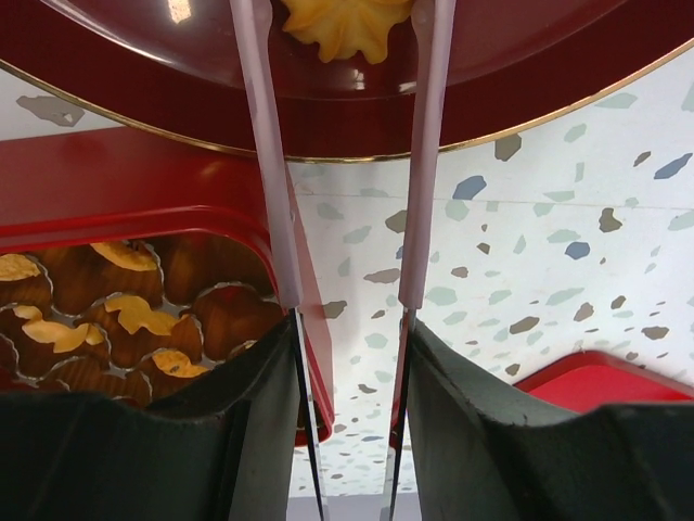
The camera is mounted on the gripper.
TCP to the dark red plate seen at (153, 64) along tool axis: 2 in
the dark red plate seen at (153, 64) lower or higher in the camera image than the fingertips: Higher
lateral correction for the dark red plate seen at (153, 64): Left
